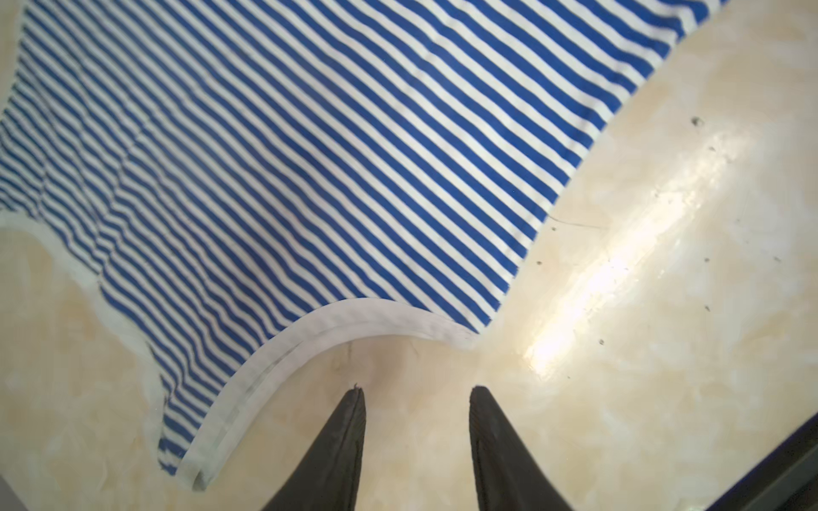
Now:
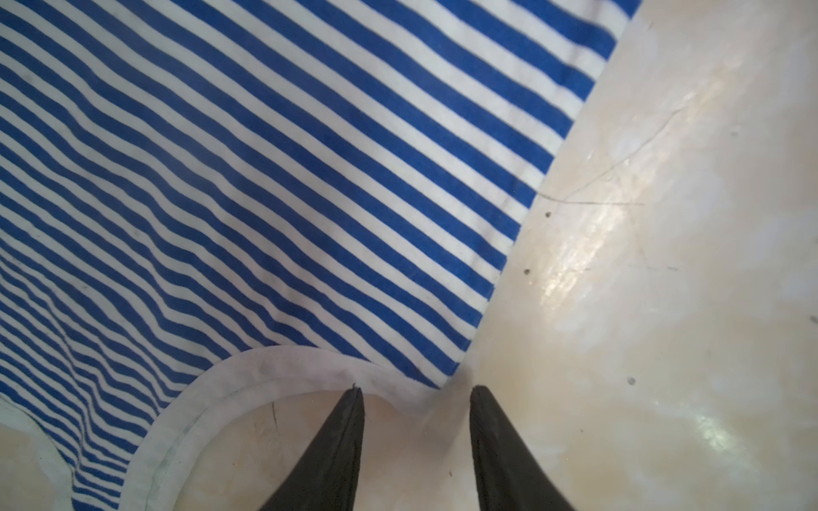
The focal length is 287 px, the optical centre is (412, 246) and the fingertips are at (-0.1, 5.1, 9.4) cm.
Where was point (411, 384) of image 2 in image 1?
[461, 328]
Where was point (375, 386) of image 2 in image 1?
[435, 331]
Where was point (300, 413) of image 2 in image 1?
[370, 353]
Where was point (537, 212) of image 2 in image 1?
[547, 227]
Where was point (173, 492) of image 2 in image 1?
[250, 416]
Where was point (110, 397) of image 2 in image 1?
[226, 329]
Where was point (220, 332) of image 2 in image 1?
[325, 286]
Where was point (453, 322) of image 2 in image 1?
[491, 289]
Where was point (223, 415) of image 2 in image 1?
[312, 348]
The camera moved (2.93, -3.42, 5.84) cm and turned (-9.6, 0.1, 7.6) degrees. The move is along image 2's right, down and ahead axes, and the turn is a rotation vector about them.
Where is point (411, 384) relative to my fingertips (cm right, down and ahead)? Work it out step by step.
In image 1: (461, 328)
Lens distortion: small
Without the rotation = (461, 328) rotated by (9.6, -0.1, -7.6) degrees = (466, 271)
Parallax in y = 271 - 384 = -113 px
Pixels from centre = 271 - 246 = 25 px
Depth = (focal length * move down - pixels from centre * move ahead) / parallax = (287 * (-3.42) - 25 * 5.84) / (-113) = (-981.54 - 146) / (-113) = -1127.54 / (-113) = 10.0 cm
Right of the camera ~ 0.0 cm
Down from the camera ~ 4.5 cm
Offset = (right, down, depth) - fingertips = (0.0, 4.5, 10.0) - (-0.1, 5.1, 9.4) = (0.1, -0.6, 0.6) cm
If I closed now, would that point be between the fingertips? maybe
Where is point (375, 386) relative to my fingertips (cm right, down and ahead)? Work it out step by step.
In image 1: (435, 331)
Lens distortion: small
Without the rotation = (435, 331) rotated by (9.6, -0.1, -7.6) degrees = (441, 277)
Parallax in y = 277 - 386 = -109 px
Pixels from centre = 277 - 246 = 31 px
Depth = (focal length * move down - pixels from centre * move ahead) / parallax = (287 * (-3.42) - 31 * 5.84) / (-109) = (-981.54 - 181.04) / (-109) = -1162.58 / (-109) = 10.7 cm
Right of the camera ~ -1.4 cm
Down from the camera ~ 4.9 cm
Offset = (right, down, depth) - fingertips = (-1.4, 4.9, 10.7) - (-0.1, 5.1, 9.4) = (-1.3, -0.2, 1.3) cm
If I closed now, would that point be between the fingertips? maybe
